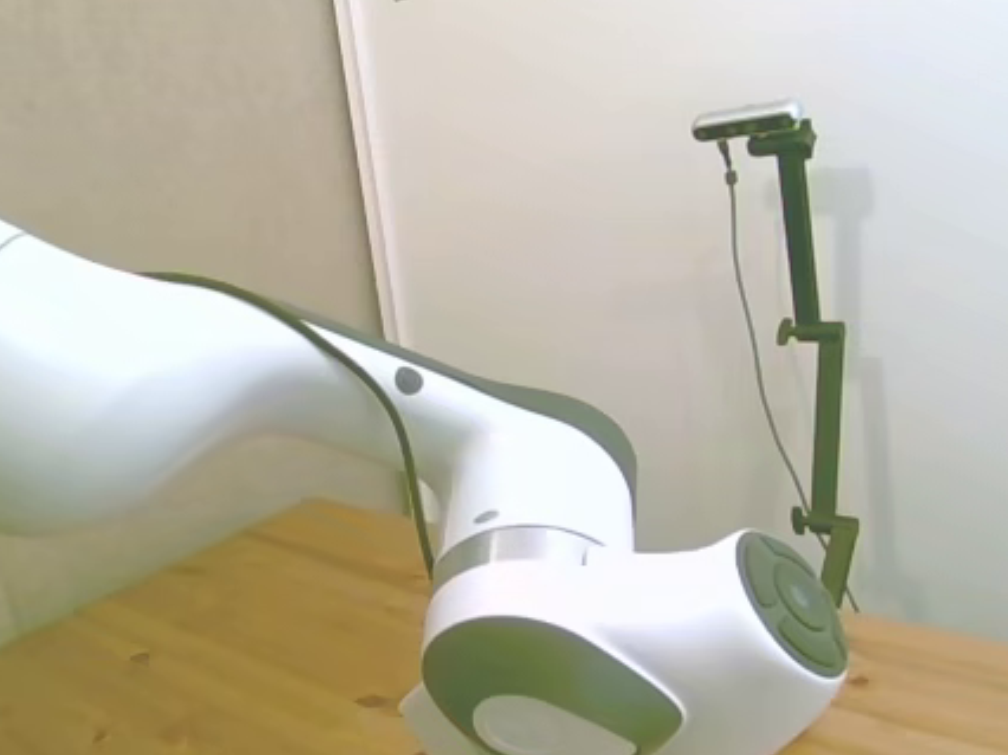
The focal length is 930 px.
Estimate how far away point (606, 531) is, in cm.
41.2
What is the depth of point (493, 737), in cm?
38.6
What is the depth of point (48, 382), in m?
0.31
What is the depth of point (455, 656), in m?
0.37
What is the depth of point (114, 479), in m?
0.34
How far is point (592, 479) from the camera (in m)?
0.43
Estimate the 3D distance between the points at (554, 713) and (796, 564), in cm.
12.5
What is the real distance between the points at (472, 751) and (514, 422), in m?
0.20
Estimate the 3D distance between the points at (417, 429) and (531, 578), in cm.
10.5
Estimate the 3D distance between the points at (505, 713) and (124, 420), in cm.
18.9
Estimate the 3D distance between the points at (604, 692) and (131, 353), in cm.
22.2
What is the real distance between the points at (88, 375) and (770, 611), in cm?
27.3
